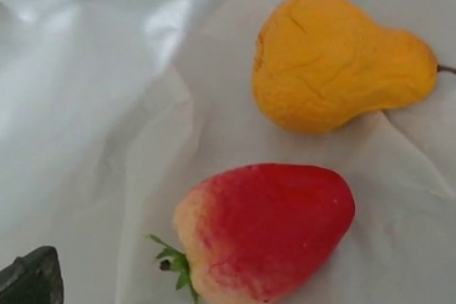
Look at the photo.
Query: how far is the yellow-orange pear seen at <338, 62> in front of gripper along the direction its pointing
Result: 5.0 inches
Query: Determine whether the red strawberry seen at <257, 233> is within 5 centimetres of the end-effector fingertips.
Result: nope
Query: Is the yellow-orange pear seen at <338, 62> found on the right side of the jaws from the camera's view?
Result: yep
